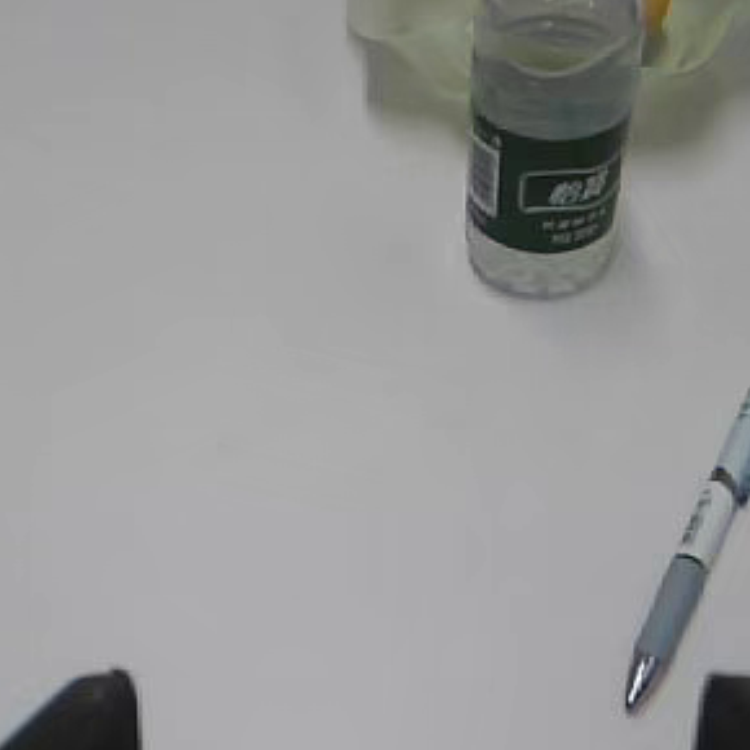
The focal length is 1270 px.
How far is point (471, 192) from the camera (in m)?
0.485
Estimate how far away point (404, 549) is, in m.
0.425
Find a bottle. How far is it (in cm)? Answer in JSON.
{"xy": [557, 24], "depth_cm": 42.0}
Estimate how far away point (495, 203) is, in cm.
47.3
